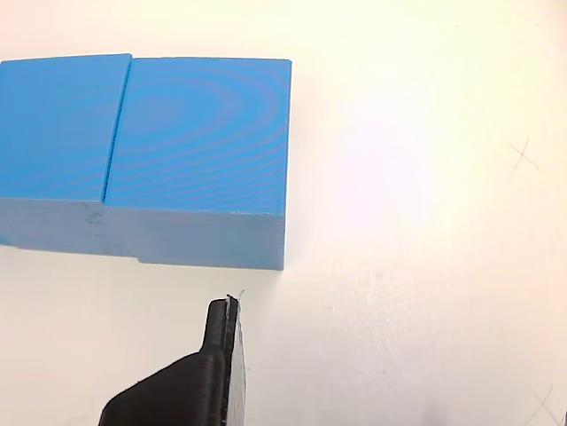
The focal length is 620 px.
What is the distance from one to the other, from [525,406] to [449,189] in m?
0.086

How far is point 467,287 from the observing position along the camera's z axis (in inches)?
8.18

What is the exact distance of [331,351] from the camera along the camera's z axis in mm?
198

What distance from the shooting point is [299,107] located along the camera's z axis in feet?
0.755

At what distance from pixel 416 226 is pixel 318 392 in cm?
6.8

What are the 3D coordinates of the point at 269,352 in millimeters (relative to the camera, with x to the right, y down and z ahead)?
(-10, 45, 197)

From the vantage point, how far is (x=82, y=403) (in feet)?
0.613

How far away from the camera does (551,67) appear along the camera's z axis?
246 millimetres

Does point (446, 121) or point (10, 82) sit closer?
point (10, 82)

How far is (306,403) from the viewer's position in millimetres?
192

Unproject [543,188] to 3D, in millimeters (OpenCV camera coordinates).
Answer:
(96, -11, 223)

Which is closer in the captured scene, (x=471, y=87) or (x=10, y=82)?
(x=10, y=82)

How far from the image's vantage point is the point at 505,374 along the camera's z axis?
0.197 m

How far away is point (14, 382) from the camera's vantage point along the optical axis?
0.614ft

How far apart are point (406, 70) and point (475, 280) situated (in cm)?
8.9

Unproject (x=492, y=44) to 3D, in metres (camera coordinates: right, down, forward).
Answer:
(0.085, -0.075, 0.247)

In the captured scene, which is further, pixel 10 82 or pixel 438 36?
pixel 438 36

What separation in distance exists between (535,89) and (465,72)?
33 mm

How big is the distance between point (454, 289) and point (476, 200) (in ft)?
0.118

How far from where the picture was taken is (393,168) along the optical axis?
0.223m

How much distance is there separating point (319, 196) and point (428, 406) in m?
0.083
